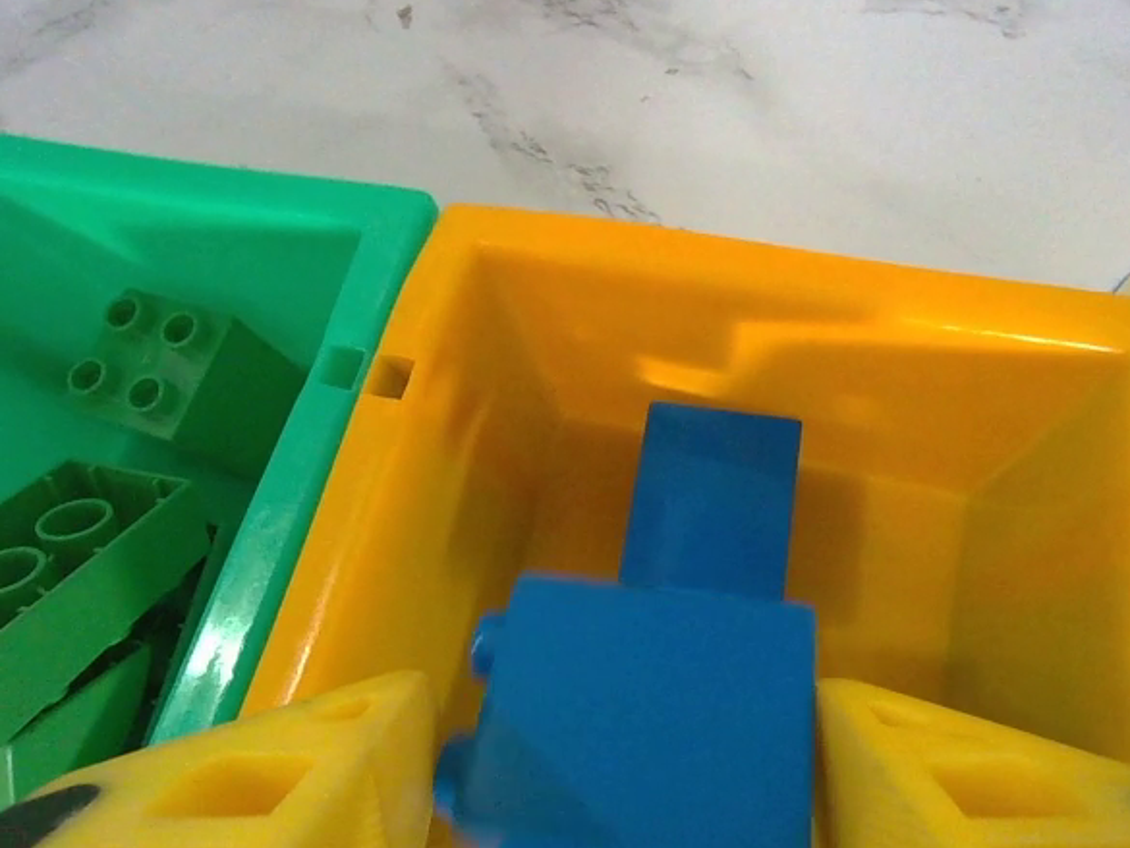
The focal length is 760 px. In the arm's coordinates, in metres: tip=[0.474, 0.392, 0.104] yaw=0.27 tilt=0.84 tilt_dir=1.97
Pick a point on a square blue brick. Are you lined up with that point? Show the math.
Square blue brick: pixel (642, 748)
Where the gripper would land if lowered vertically: (622, 715)
Gap right in the picture ≈ 0.003 m
Gap up in the picture ≈ -0.004 m
Picture right, in the arm's axes = (cos(yaw), sin(yaw)) = (cos(0.27), sin(0.27)) = (0.964, 0.267)
Picture up, in the arm's axes = (-sin(yaw), cos(yaw)) = (-0.267, 0.964)
Move = gap right × picture right + gap up × picture up = 0.003 × (0.964, 0.267) + (-0.004) × (-0.267, 0.964) = (0.004, -0.003) m
Target = tip + move = (0.474, 0.392) + (0.004, -0.003) = (0.478, 0.389) m
Length of the move = √(0.004² + (-0.003)²) = 0.005 m
Lined up (within 0.02 m)? 0.005 < 0.02, so yes
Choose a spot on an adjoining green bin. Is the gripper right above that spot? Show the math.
Adjoining green bin: pixel (302, 259)
Where the gripper would land if lowered vertically: (622, 715)
Gap right in the picture ≈ -0.064 m
Gap up in the picture ≈ 0.081 m
Picture right, in the arm's axes = (cos(yaw), sin(yaw)) = (cos(0.27), sin(0.27)) = (0.964, 0.267)
Picture up, in the arm's axes = (-sin(yaw), cos(yaw)) = (-0.267, 0.964)
Move = gap right × picture right + gap up × picture up = -0.064 × (0.964, 0.267) + 0.081 × (-0.267, 0.964) = (-0.083, 0.061) m
Target = tip + move = (0.474, 0.392) + (-0.083, 0.061) = (0.391, 0.453) m
Length of the move = √((-0.083)² + 0.061²) = 0.103 m
Lined up (within 0.02 m)? 0.103 ≥ 0.02, so no
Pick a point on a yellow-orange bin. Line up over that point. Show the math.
Yellow-orange bin: pixel (1001, 551)
Where the gripper would land if lowered vertically: (622, 715)
Gap right in the picture ≈ 0.066 m
Gap up in the picture ≈ 0.031 m
Picture right, in the arm's axes = (cos(yaw), sin(yaw)) = (cos(0.27), sin(0.27)) = (0.964, 0.267)
Picture up, in the arm's axes = (-sin(yaw), cos(yaw)) = (-0.267, 0.964)
Move = gap right × picture right + gap up × picture up = 0.066 × (0.964, 0.267) + 0.031 × (-0.267, 0.964) = (0.055, 0.048) m
Target = tip + move = (0.474, 0.392) + (0.055, 0.048) = (0.529, 0.440) m
Length of the move = √(0.055² + 0.048²) = 0.073 m
Lined up already (within 0.02 m)? 0.073 ≥ 0.02, so no
